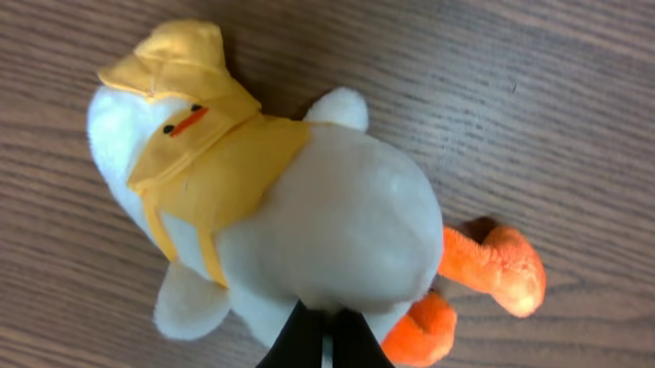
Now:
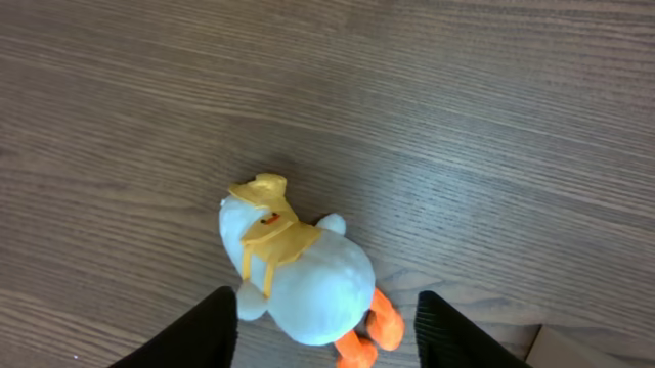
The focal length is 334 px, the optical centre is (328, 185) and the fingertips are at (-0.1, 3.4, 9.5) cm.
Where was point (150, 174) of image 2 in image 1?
[28, 63]
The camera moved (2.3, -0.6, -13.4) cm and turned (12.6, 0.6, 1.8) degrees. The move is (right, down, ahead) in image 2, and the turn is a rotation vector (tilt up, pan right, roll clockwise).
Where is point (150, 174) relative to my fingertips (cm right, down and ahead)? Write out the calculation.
In image 1: (28, 63)
Lens distortion: small
With the camera's turn undone = (28, 63) rotated by (-12.6, -0.6, -1.8) degrees = (35, 149)
Parallax in x = 35 - 150 = -115 px
Pixels from centre = 35 - 328 = -293 px
Depth = (focal length * move right - pixels from centre * move ahead) / parallax = (334 * 2.3 - (-293) * (-13.4)) / (-115) = (768.2 - 3926.2) / (-115) = -3158 / (-115) = 27.5 cm
Right of the camera = (x - centre x) * depth / focal length = (150 - 328) * 27.5 / 334 = -14.7 cm
Down from the camera = (y - centre y) * depth / focal length = (174 - 185) * 27.5 / 334 = -0.9 cm
From the fingertips = (right, down, depth) - fingertips = (-14.7, -0.9, 27.5) - (-0.1, 3.4, 9.5) = (-14.6, -4.3, 18.0) cm
Is that point where the fingertips would close? no
